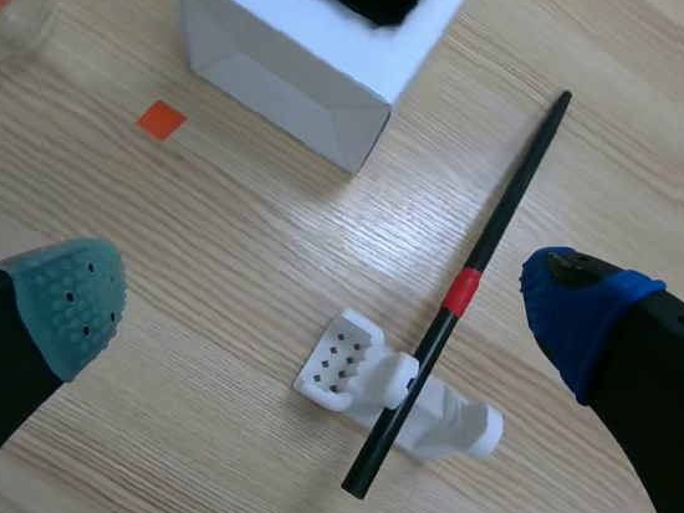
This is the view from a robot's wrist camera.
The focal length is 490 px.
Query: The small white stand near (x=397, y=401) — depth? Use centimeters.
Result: Looks like 21.6 centimeters.
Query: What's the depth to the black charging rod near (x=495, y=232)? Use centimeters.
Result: 27.4 centimeters, roughly.
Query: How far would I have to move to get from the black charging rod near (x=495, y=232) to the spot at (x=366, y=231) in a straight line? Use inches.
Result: Just about 2.9 inches.
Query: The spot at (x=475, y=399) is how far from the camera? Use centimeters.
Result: The depth is 27.5 centimeters.
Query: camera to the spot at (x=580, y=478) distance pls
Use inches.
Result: 10.9 inches from the camera.
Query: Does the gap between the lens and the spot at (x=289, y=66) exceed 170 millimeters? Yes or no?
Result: Yes.
